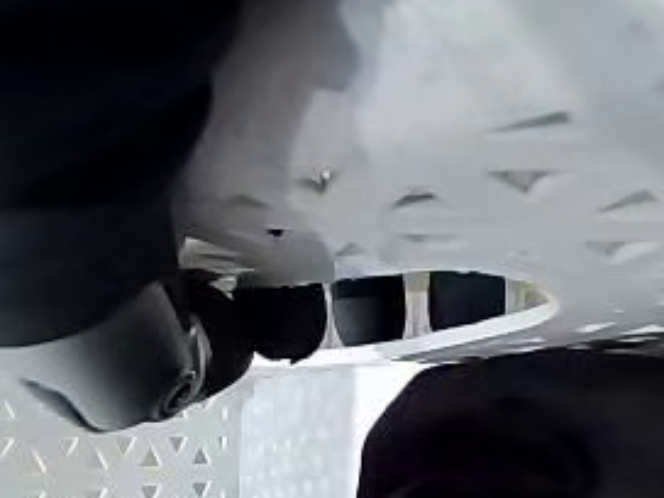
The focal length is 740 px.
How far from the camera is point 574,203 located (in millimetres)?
88

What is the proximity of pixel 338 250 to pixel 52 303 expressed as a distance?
43 millimetres

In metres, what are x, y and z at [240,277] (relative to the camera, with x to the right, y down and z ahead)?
(-0.014, 0.004, 0.124)

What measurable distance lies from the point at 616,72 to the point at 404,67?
0.019 metres

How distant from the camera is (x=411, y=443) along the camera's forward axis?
0.531 ft

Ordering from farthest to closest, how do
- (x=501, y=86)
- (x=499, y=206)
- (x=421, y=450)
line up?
(x=421, y=450), (x=499, y=206), (x=501, y=86)

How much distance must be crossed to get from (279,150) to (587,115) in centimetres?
3.4

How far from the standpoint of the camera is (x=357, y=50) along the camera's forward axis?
0.217 ft

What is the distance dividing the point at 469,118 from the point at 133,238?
35mm

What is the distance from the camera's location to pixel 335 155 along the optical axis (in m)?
0.084

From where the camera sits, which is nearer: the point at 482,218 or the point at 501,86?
the point at 501,86

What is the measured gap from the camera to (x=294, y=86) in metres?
0.072

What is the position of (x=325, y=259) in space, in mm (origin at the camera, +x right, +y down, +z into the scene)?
(-1, 2, 114)

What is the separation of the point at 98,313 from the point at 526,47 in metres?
0.052

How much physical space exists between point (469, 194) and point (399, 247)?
2.0 centimetres

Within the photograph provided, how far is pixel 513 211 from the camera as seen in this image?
9.3 cm

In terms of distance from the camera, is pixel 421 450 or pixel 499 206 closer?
pixel 499 206

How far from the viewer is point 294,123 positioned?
0.258 feet

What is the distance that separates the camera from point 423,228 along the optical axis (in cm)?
10.0

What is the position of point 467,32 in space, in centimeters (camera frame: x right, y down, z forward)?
(1.1, -1.8, 6.1)

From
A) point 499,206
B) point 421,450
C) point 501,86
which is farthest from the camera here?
point 421,450

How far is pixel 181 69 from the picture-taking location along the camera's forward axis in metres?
0.063
